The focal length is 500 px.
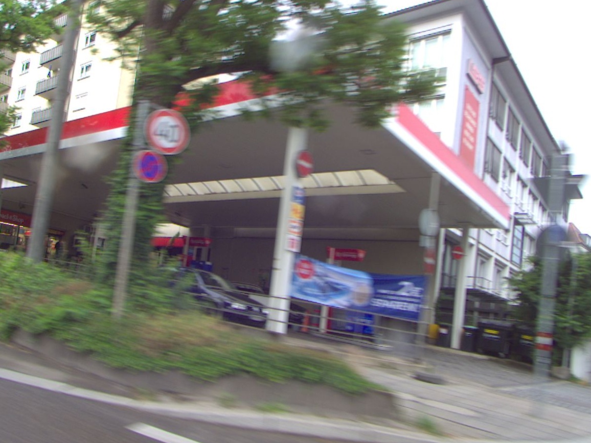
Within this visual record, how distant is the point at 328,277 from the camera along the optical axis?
11782mm

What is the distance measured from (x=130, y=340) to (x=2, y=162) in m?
19.3

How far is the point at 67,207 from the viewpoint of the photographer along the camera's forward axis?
107 ft

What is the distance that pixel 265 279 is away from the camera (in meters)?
30.0

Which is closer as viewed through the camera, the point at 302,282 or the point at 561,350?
the point at 302,282

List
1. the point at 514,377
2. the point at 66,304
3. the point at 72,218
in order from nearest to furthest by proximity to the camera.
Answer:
the point at 66,304 → the point at 514,377 → the point at 72,218

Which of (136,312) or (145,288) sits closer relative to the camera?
(136,312)

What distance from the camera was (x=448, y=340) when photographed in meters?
22.7

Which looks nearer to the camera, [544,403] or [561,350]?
[544,403]

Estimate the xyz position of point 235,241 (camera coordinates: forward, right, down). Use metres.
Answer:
(31.88, -3.85, 1.21)

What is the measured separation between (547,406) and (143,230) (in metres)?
7.65

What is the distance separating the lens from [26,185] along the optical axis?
2537 centimetres

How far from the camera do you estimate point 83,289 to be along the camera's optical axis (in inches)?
303

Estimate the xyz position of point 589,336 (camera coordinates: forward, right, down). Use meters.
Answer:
(18.54, 10.11, 3.91)

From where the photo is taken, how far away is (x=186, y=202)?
87.0 ft

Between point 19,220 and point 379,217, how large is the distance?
24062mm

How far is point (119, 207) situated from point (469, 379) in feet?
28.4

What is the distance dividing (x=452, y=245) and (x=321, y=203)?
30.5 ft

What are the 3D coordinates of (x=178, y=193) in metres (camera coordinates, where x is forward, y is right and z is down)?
(26.95, -6.35, -1.48)

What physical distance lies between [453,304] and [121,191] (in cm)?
1994

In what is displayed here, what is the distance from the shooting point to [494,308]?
23368 mm

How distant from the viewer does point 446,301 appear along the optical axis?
80.6 ft

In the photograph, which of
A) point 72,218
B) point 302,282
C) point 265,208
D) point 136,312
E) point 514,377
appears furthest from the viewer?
point 72,218
